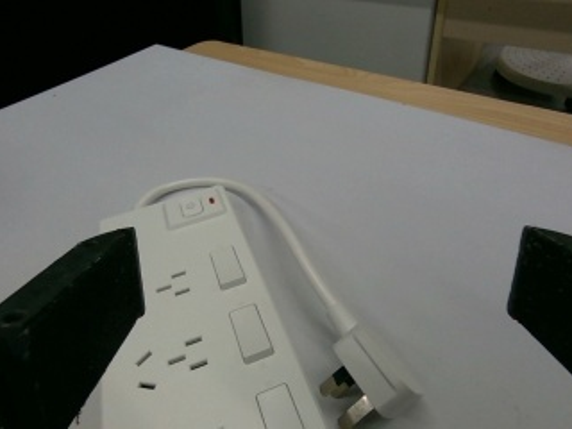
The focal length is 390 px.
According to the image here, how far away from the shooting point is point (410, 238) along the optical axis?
250 millimetres

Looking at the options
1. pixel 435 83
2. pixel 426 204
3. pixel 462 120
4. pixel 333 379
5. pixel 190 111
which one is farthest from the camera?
pixel 435 83

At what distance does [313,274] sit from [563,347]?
129mm

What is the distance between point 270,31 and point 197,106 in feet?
4.216

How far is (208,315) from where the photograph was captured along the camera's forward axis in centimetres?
19.0

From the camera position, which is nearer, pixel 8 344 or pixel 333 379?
pixel 8 344

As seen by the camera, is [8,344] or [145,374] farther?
[145,374]

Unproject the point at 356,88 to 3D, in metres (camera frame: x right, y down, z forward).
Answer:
(0.082, -0.146, 0.450)

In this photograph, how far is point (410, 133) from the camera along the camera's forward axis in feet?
1.124

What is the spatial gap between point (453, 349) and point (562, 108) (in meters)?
1.657

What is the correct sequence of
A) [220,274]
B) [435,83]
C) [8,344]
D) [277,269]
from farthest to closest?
1. [435,83]
2. [277,269]
3. [220,274]
4. [8,344]

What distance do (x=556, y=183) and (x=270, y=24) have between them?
1469 millimetres

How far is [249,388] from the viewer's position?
0.162 metres

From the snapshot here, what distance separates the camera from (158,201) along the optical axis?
303mm

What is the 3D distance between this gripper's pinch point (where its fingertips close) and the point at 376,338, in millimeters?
76

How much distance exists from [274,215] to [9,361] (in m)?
0.195

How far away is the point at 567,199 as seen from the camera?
0.263 metres

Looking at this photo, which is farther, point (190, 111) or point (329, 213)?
point (190, 111)

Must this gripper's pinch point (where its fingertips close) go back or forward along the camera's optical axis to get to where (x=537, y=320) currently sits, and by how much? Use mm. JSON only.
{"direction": "back", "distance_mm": 26}

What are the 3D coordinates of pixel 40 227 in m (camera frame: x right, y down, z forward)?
(-0.184, 0.010, 0.291)

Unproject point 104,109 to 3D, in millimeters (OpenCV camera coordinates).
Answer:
(-203, -117, 434)

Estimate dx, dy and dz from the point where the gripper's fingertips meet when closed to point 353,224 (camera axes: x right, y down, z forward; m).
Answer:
(0.036, 0.000, 0.152)

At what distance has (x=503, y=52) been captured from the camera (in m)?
1.649

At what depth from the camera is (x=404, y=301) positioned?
8.47 inches

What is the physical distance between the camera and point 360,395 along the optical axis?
0.178m

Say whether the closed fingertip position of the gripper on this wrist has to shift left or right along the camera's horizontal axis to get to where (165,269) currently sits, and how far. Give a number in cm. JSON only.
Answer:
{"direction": "left", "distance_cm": 7.6}

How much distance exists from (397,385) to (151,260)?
146mm
